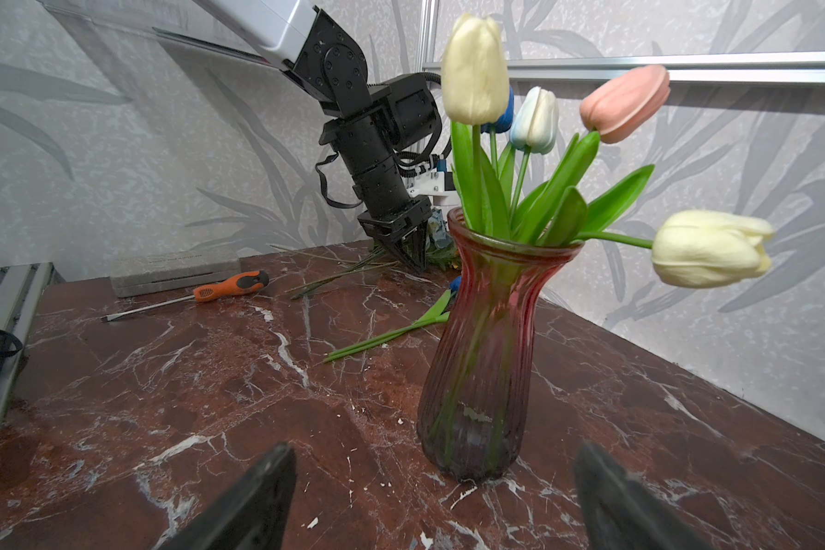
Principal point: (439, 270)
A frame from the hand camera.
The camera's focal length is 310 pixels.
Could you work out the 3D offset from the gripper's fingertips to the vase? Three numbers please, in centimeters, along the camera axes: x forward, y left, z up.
(15.3, -3.6, -3.5)

